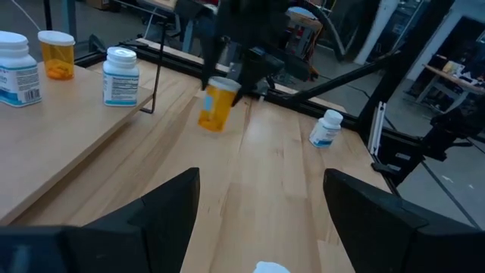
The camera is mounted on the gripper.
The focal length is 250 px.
If a divider were set up midway between the orange bottle at pixel <223, 87> and the white cap at pixel <56, 38>, which compartment would the orange bottle at pixel <223, 87> end up in, from the camera's view: left or right?

Right

If the orange bottle at pixel <223, 87> and the white cap at pixel <56, 38> got mixed up and traded places, where would the white cap at pixel <56, 38> sit relative to the orange bottle at pixel <223, 87> afterward, right or left?

Right

If someone wrongly assumed the white cap at pixel <56, 38> and the white medicine bottle at pixel <327, 128> were equally far from the camera, would they overestimate or underestimate how big the white cap at pixel <56, 38> is compared with the white medicine bottle at pixel <327, 128>?

Overestimate

Assuming they are the same real size, which would fill less of this camera's frame, the white medicine bottle at pixel <327, 128> or the white cap at pixel <56, 38>?

The white medicine bottle

